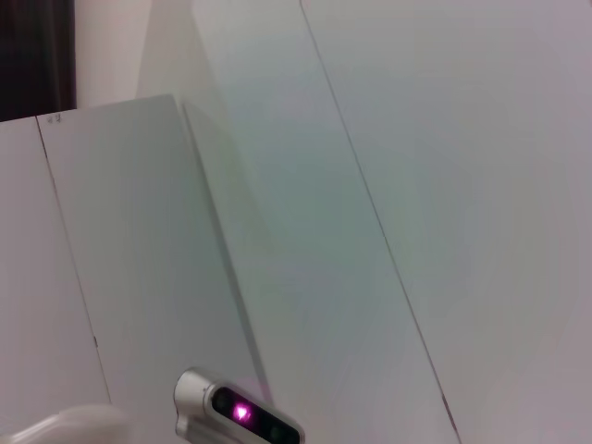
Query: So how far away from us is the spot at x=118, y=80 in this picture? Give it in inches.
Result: 82.9 inches.
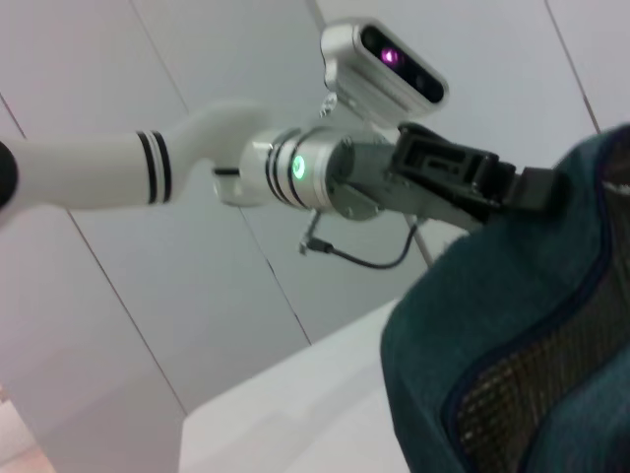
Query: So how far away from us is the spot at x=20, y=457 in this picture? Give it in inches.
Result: 105.8 inches.
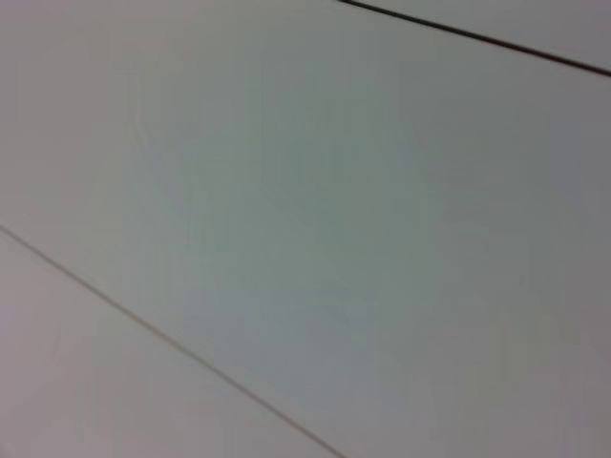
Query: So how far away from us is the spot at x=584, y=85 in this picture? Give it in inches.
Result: 15.8 inches.
